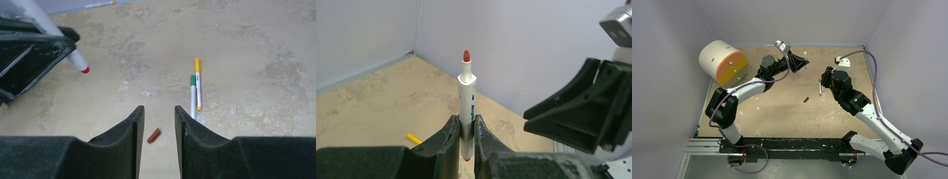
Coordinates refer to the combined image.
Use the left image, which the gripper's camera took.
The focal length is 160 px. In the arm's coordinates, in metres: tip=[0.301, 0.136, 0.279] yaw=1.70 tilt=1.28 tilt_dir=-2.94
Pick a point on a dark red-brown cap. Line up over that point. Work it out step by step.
Dark red-brown cap: pixel (153, 135)
Where the gripper would land: (185, 137)
Error right in the image ≈ -0.077 m
Error up in the image ≈ 0.006 m
Image right, in the arm's axes = (cos(yaw), sin(yaw)) = (cos(1.70), sin(1.70)) = (-0.129, 0.992)
Image up, in the arm's axes = (-sin(yaw), cos(yaw)) = (-0.992, -0.129)
Move = error right · image right + error up · image up = -0.077 · (-0.129, 0.992) + 0.006 · (-0.992, -0.129) = (0.004, -0.077) m
New position = tip + move = (0.301, 0.136) + (0.004, -0.077) = (0.305, 0.059) m
Distance to move = √(0.004² + (-0.077)²) = 0.077 m
Lined up before moving (within 0.02 m)? 0.077 ≥ 0.02, so no
